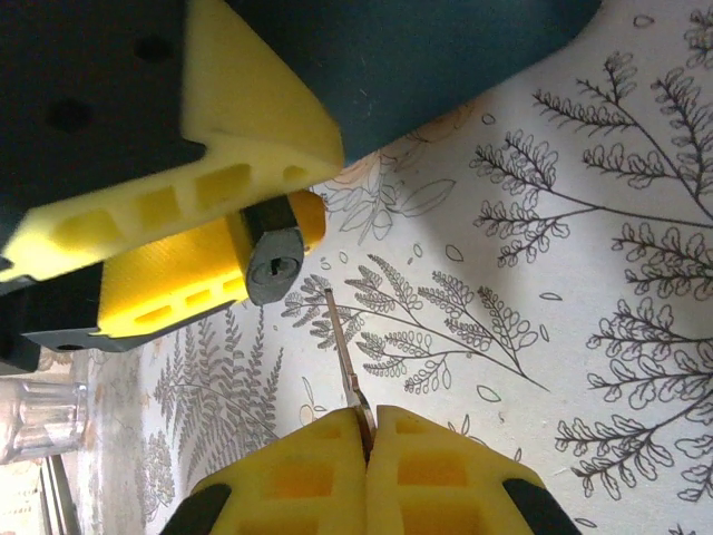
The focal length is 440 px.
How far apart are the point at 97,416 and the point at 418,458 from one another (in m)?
0.421

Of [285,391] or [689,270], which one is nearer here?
[689,270]

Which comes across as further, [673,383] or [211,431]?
[211,431]

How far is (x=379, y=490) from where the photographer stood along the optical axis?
0.061 metres

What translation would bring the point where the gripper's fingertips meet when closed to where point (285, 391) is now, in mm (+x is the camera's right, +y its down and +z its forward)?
(-30, 13, 75)

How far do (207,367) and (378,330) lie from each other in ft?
0.424

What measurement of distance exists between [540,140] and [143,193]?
8.7 cm

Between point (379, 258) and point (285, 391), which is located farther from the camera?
point (285, 391)

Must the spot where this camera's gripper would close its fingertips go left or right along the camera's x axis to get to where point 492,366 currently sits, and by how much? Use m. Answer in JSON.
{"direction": "right", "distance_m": 0.031}

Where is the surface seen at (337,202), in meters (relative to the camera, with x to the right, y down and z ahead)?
(-0.008, -0.024, 0.162)

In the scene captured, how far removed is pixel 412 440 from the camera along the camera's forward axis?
0.247 ft

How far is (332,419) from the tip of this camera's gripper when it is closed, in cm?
1.3

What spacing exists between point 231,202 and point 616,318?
78 mm

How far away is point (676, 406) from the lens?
7.5 centimetres

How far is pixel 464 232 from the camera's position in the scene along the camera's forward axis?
0.381 ft

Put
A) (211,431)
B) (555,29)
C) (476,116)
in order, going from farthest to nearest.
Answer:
1. (211,431)
2. (476,116)
3. (555,29)

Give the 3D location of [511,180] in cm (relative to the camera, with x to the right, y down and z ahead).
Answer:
(3.8, -2.2, 10.8)

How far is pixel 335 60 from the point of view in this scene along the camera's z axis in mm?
100

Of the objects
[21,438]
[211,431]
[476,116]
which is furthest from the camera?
[21,438]

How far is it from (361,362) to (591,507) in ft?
0.238

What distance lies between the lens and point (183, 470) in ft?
0.755

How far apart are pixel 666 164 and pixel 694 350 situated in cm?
3.5

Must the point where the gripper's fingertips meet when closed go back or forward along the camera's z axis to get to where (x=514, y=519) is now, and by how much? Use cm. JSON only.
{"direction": "back", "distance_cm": 3.9}

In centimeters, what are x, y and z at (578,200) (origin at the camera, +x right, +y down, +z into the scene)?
(4.8, -1.5, 9.4)

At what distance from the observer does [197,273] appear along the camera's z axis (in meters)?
0.104

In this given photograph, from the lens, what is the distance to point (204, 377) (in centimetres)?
22.8

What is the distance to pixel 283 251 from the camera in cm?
9.3
